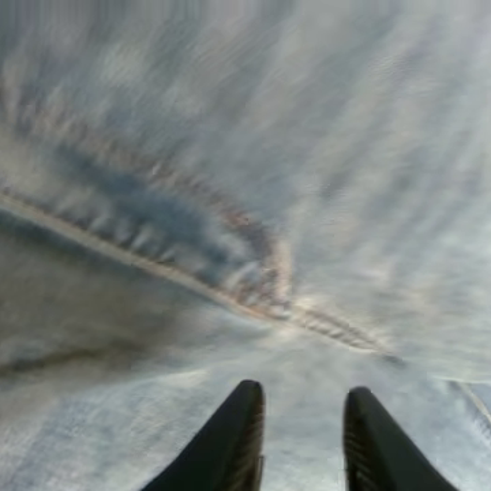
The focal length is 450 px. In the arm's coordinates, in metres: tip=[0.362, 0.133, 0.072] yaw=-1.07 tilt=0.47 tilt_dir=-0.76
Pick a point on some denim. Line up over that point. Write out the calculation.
Denim: at (315, 197)
Going straight down, the gripper lands at: (207, 272)
Error right in the image ≈ 0.045 m
Error up in the image ≈ 0.024 m
Image right, in the arm's axes = (cos(yaw), sin(yaw)) = (cos(-1.07), sin(-1.07)) = (0.480, -0.877)
Image up, in the arm's axes = (-sin(yaw), cos(yaw)) = (0.877, 0.480)
Move = error right × image right + error up × image up = 0.045 × (0.480, -0.877) + 0.024 × (0.877, 0.480) = (0.043, -0.028) m
Target = tip + move = (0.362, 0.133) + (0.043, -0.028) = (0.405, 0.105) m
Distance to move = √(0.043² + (-0.028)²) = 0.051 m
Lined up to begin with (within 0.02 m)? 0.051 ≥ 0.02, so no
